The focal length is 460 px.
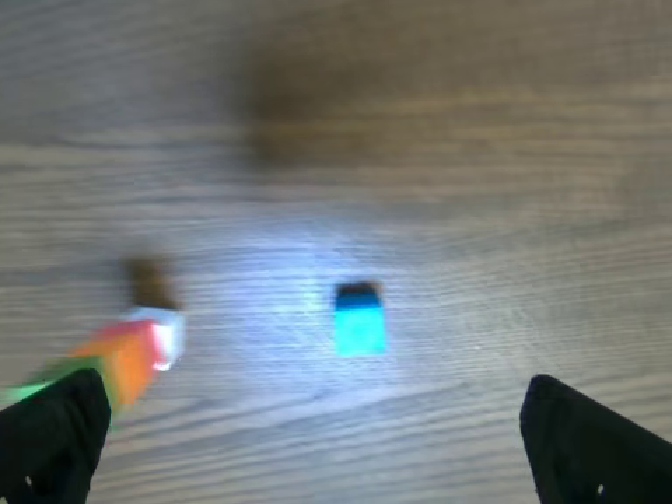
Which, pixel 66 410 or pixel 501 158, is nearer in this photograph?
pixel 66 410

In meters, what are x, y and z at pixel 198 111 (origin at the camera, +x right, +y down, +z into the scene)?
(-0.077, -0.079, 0.253)

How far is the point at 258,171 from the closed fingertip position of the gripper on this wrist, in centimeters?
17.8

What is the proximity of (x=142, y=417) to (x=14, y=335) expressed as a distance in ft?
0.308

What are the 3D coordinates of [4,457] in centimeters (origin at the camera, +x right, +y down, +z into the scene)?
(-5.0, 3.1, 6.6)

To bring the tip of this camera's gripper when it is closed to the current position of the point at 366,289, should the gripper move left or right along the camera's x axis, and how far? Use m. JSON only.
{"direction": "right", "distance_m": 0.022}

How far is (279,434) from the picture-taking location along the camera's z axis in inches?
11.14

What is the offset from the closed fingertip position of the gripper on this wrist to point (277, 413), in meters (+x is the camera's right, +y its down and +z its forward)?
(-0.031, 0.068, 0.181)

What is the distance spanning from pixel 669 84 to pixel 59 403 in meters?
0.308

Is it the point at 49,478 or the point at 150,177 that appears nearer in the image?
the point at 49,478

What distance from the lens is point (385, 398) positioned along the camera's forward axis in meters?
0.278

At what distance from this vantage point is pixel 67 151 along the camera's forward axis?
25.5 centimetres

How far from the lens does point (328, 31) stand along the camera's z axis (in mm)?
247

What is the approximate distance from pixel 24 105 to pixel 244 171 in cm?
13.2

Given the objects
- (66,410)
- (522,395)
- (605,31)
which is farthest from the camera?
(522,395)

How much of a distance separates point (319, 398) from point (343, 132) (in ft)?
0.518

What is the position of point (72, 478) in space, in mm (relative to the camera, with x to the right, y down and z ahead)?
(-50, 43, 84)

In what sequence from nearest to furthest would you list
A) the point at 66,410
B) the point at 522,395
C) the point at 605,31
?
the point at 66,410 < the point at 605,31 < the point at 522,395

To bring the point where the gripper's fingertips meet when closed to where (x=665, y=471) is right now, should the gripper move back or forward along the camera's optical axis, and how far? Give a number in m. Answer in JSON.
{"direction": "back", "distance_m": 0.033}

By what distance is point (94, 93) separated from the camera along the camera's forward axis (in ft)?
0.823

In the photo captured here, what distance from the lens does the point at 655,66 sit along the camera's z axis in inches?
9.86

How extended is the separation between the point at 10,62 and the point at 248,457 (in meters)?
0.272

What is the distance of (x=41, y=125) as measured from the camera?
252 millimetres

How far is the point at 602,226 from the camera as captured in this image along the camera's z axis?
26.2 cm

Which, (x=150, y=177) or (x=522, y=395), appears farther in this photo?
(x=522, y=395)

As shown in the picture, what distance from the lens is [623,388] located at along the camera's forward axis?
10.95 inches

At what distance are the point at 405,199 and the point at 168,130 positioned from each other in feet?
0.454
